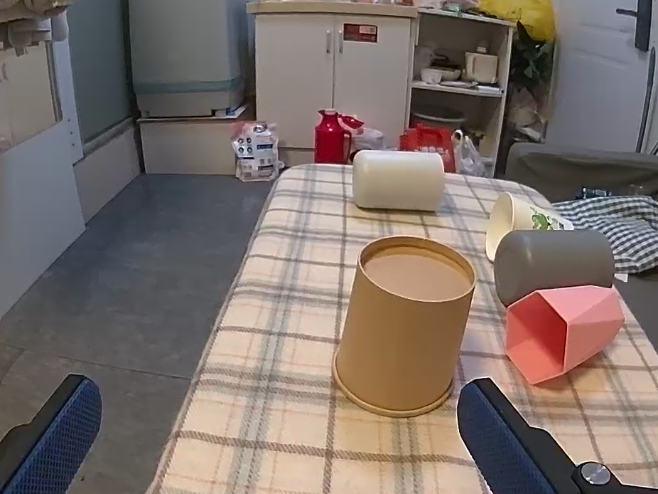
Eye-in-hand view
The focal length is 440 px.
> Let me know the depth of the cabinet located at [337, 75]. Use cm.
180.9 cm
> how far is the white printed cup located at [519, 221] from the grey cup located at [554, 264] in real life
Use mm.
71 mm
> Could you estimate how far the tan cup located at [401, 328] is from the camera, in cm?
23.0 cm
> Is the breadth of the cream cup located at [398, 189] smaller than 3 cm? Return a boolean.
false
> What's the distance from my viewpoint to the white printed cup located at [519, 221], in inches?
14.4 in
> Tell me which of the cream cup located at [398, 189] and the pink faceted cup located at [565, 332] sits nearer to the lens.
the pink faceted cup
